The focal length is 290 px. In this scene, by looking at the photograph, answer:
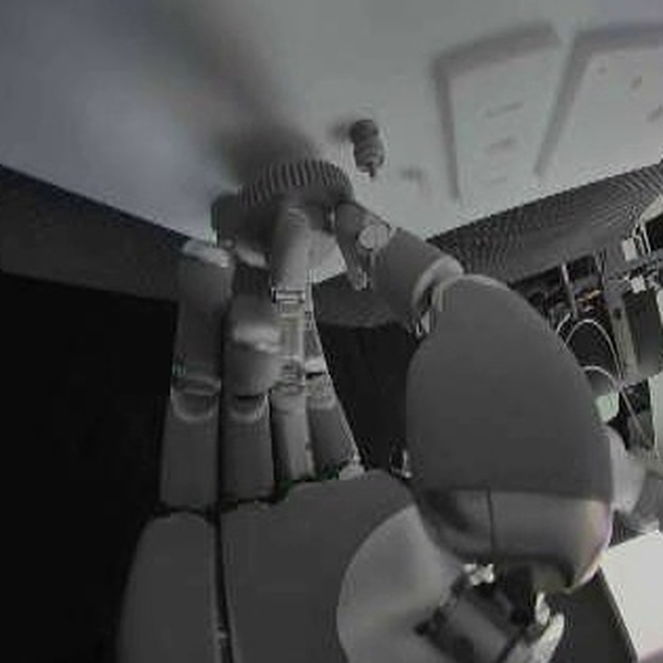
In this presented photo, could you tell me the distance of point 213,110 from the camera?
90 millimetres

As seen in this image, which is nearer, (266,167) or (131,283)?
(266,167)

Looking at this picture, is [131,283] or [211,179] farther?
[131,283]

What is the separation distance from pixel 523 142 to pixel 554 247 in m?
0.355

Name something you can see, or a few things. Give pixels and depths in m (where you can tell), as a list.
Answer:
- small gear (283, 190)
- peg (367, 142): 0.108 m

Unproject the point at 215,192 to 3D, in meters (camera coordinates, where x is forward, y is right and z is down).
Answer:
(0.135, -0.061, -0.057)

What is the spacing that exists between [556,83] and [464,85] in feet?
0.168

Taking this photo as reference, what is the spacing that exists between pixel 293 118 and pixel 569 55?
12.2cm

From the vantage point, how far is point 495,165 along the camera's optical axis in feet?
0.456

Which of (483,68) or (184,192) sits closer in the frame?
(483,68)

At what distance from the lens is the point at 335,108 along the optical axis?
3.99 inches

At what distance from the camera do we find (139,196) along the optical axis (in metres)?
0.121

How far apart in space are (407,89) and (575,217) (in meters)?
0.311

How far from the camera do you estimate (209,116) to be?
0.302 ft

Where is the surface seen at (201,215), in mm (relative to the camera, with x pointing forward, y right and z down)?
(149, -76, -52)

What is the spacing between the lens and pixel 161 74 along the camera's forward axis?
7.0 cm

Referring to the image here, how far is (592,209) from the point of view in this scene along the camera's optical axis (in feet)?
0.761

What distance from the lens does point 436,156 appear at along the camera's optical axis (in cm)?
13.8
